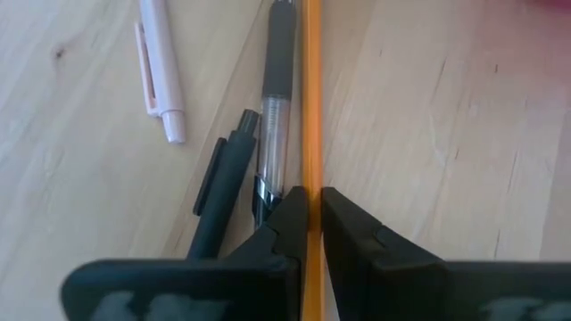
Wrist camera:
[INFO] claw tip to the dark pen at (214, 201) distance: 36 mm
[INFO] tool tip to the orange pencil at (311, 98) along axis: 11 mm
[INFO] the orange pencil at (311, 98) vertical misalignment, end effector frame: up: 40 mm
